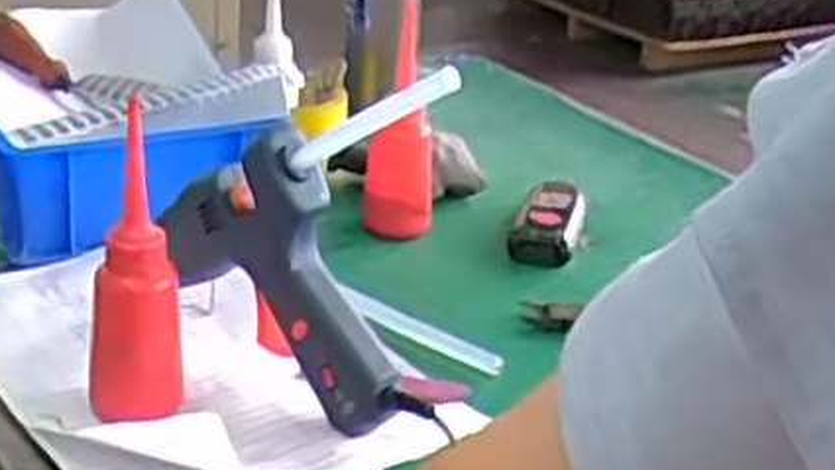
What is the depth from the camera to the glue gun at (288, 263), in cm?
64.0
